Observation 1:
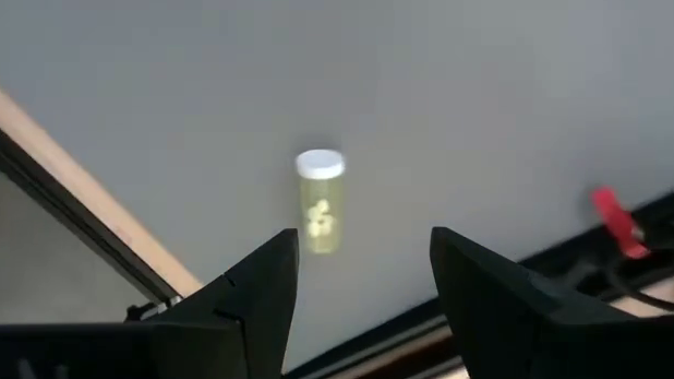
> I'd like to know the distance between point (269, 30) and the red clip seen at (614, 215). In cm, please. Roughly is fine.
About 25 cm.
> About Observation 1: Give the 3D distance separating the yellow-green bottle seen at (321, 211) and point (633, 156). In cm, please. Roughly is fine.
I'd say 21 cm.
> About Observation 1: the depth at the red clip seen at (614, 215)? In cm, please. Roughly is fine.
It's roughly 24 cm from the lens.
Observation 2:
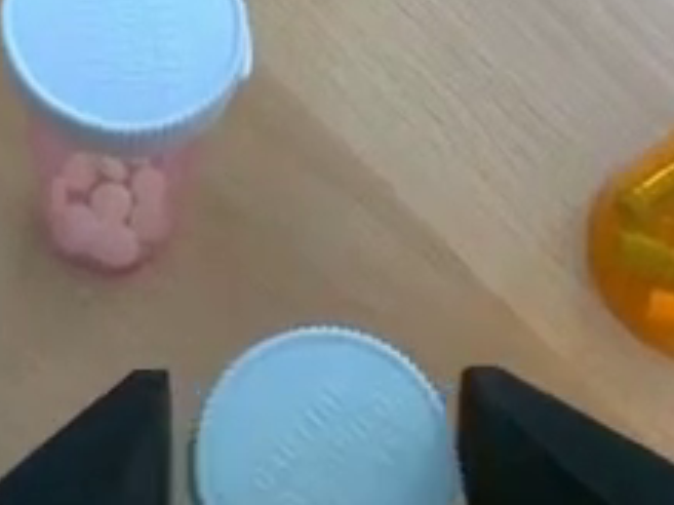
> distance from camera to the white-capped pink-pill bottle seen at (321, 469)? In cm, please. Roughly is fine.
Approximately 10 cm.
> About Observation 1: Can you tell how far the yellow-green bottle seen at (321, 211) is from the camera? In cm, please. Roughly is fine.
About 21 cm.
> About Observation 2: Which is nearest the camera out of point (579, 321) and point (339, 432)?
That's point (339, 432).
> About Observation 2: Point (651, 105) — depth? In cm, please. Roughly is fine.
That's 19 cm.
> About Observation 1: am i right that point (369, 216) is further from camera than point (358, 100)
yep
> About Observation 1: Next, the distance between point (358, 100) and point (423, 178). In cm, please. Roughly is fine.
~7 cm
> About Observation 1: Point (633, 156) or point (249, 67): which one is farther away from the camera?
Point (633, 156) is further.
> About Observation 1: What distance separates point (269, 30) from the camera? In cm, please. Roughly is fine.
Close to 18 cm.
